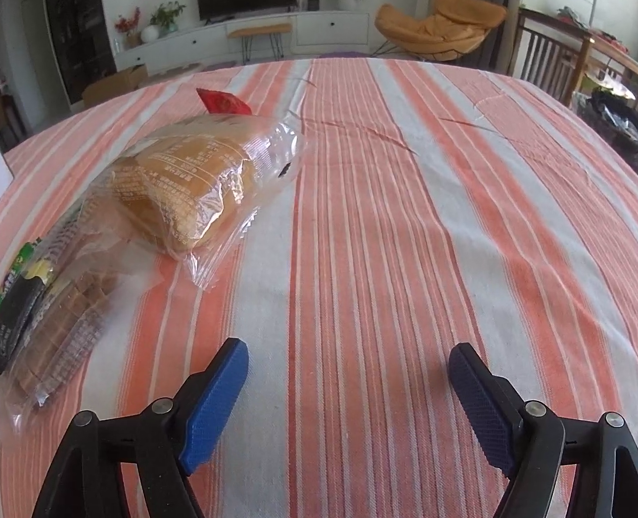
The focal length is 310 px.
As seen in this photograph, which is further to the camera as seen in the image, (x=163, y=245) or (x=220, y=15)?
(x=220, y=15)

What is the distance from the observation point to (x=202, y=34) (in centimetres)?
196.6

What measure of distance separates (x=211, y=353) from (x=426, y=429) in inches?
3.69

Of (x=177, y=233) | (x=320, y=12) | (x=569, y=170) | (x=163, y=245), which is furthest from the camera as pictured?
(x=320, y=12)

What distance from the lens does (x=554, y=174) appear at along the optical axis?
0.647 ft

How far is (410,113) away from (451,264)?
18.1 centimetres

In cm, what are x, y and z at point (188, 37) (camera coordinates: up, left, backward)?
(191.9, 118.7, -196.9)

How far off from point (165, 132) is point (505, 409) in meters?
0.201

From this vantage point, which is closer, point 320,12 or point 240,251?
point 240,251

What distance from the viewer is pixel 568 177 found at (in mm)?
196

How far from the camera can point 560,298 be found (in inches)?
4.96

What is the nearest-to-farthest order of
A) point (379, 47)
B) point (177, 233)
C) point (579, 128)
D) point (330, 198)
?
point (177, 233)
point (330, 198)
point (579, 128)
point (379, 47)

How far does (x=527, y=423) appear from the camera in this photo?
57 mm

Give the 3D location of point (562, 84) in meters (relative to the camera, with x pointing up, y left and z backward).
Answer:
(1.018, -1.352, -1.099)

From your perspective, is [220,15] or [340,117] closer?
[340,117]

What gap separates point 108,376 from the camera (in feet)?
0.376

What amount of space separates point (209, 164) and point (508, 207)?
178 millimetres

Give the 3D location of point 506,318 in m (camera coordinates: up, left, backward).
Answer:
(-0.028, -0.088, -0.123)

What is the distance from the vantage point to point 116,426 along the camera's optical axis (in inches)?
2.48

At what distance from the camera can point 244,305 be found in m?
0.138

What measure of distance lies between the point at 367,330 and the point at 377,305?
13mm

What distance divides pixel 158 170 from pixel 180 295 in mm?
62

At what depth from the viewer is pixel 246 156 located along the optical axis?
0.135m
